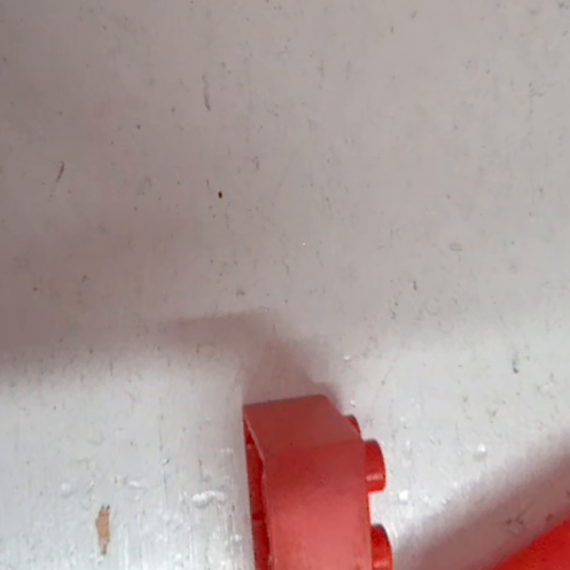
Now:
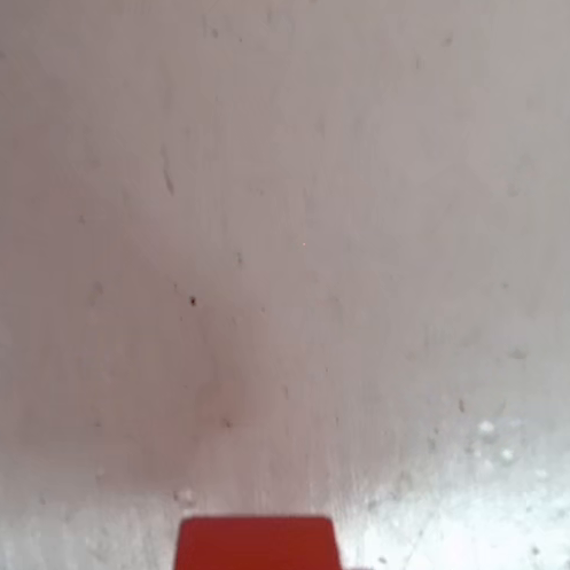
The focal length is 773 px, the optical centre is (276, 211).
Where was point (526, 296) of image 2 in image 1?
[463, 204]
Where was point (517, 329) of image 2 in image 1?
[456, 228]
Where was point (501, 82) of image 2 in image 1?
[450, 46]
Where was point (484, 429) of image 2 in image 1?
[430, 304]
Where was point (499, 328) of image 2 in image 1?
[443, 227]
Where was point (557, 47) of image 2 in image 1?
[488, 25]
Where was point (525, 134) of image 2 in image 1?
[465, 85]
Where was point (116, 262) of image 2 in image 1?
[163, 160]
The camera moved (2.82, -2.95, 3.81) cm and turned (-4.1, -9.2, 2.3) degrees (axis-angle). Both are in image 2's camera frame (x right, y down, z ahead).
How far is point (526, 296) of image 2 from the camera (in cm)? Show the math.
Same point in image 1: (463, 204)
Lens distortion: small
With the camera's turn undone = (463, 204) rotated by (4.1, 9.2, -2.3) degrees = (600, 136)
Disparity in y = 136 - 296 = -160 px
Pixels from centre = 136 - 211 = -75 px
Depth = (focal length · move down - pixels from centre · move ahead) / disparity = (773 · (-2.95) - (-75) · 3.81) / (-160) = (-2280.35 - (-285.75)) / (-160) = -1994.6 / (-160) = 12.5 cm
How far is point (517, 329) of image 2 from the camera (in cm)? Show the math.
Same point in image 1: (456, 228)
Lens distortion: small, but non-square pixels can throw off triangulation
Estimated depth ≈ 13.0 cm
